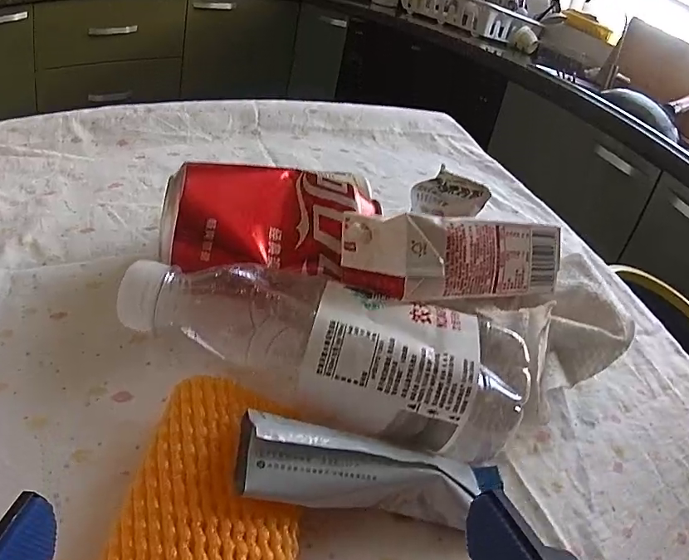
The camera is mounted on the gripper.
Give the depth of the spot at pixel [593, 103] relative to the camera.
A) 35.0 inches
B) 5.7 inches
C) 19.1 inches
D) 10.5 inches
A) 35.0 inches
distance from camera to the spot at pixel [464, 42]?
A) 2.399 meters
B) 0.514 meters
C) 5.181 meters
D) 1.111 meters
D) 1.111 meters
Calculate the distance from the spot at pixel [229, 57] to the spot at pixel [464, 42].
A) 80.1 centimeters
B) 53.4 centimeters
A) 80.1 centimeters
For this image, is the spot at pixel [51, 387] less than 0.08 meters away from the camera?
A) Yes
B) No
B) No
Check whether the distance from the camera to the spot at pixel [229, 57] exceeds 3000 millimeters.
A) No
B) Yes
A) No
